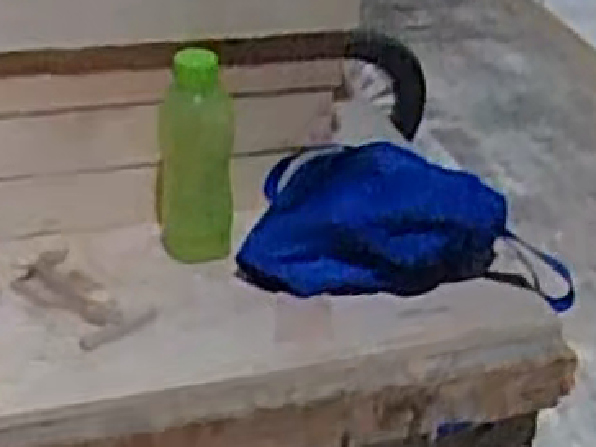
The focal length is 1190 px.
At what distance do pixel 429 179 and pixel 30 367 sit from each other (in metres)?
0.416

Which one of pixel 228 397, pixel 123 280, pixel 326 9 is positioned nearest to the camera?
pixel 228 397

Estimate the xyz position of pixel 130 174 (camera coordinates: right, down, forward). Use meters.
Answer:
(-0.175, -0.051, 1.265)

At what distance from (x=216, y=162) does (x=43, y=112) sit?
176mm

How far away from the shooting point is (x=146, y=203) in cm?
128.4

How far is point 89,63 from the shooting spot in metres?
1.178

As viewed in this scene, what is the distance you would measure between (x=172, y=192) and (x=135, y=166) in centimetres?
7.8

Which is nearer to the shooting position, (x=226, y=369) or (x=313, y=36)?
(x=226, y=369)

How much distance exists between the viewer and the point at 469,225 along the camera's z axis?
1.163 meters

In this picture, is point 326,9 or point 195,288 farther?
point 326,9

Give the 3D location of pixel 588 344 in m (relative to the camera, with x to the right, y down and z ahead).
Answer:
(0.585, 0.245, 2.349)

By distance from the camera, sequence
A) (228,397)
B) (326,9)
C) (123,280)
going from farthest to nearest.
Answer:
(326,9) > (123,280) > (228,397)

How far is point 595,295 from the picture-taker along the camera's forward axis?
252.9 centimetres

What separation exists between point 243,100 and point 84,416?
0.383 meters

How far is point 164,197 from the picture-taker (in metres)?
1.203

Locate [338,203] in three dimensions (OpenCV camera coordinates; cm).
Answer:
(3.9, -1.9, 114.9)

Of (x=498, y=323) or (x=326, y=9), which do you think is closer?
(x=498, y=323)

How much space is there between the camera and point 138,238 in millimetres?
1224

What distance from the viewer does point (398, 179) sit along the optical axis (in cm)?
116.3

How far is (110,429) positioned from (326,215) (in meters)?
0.298

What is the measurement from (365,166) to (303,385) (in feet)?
0.822

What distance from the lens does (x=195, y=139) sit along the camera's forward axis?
119.3 cm

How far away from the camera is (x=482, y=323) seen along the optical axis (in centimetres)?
113.9
